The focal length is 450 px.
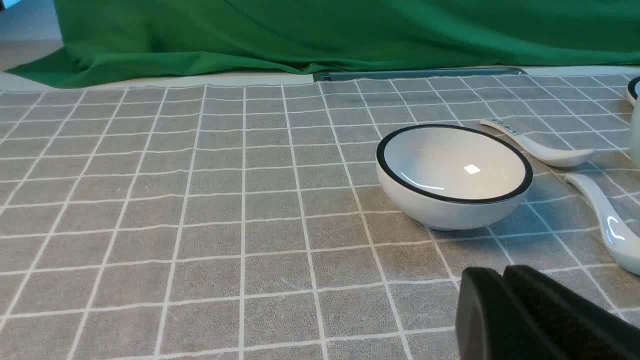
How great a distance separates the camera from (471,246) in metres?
0.34

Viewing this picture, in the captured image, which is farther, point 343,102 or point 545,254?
point 343,102

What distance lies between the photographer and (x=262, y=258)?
0.33 meters

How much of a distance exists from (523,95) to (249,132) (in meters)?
0.35

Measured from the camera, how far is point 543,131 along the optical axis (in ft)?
1.63

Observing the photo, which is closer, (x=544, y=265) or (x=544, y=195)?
(x=544, y=265)

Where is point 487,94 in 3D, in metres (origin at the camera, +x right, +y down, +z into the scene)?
(0.209, -0.115, 0.573)

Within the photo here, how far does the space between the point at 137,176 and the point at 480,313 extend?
0.37m

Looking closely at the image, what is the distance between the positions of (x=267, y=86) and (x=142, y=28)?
6.78 inches

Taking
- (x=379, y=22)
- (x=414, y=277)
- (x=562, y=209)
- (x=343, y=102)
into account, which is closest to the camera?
(x=414, y=277)

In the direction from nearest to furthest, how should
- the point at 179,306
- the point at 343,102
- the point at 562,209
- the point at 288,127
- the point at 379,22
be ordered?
the point at 179,306
the point at 562,209
the point at 288,127
the point at 343,102
the point at 379,22

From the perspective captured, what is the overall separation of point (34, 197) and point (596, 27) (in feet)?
2.38

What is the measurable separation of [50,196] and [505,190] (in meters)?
0.37

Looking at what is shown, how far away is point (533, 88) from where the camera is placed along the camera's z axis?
0.59 metres

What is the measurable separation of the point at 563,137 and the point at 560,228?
0.17 meters

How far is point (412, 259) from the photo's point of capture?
33.1 centimetres

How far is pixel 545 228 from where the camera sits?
0.36 meters

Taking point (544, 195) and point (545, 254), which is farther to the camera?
point (544, 195)

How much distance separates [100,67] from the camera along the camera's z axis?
22.09 inches

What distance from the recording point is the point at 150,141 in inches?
18.25

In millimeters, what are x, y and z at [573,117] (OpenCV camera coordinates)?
(293, -79, 528)

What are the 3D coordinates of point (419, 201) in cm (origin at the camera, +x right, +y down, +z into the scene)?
(6.7, 1.1, 31.1)

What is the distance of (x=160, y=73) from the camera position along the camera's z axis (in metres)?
0.59
